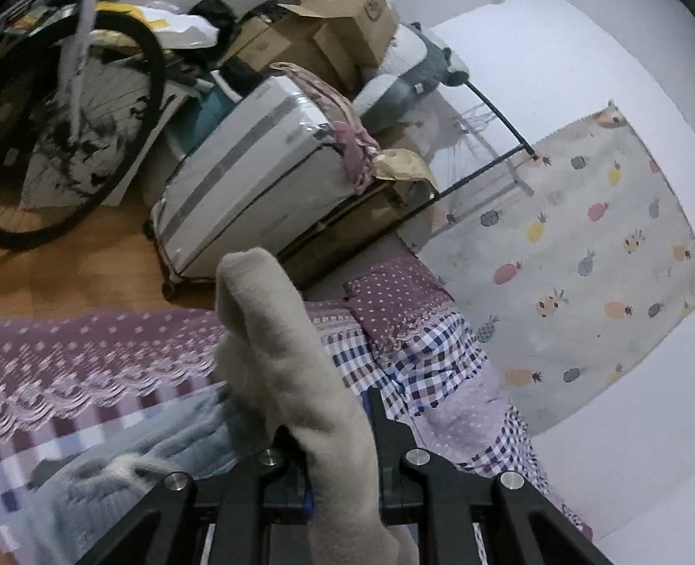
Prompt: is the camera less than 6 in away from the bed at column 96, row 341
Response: no

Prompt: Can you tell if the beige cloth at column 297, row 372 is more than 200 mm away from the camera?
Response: no

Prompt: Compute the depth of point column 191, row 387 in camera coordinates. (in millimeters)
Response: Approximately 286 mm.

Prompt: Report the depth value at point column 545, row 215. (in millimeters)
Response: About 1191 mm.

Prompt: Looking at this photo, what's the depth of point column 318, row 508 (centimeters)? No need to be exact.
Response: I'd say 6 cm.

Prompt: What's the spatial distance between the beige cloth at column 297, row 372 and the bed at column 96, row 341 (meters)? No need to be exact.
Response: Estimated: 0.31 m.

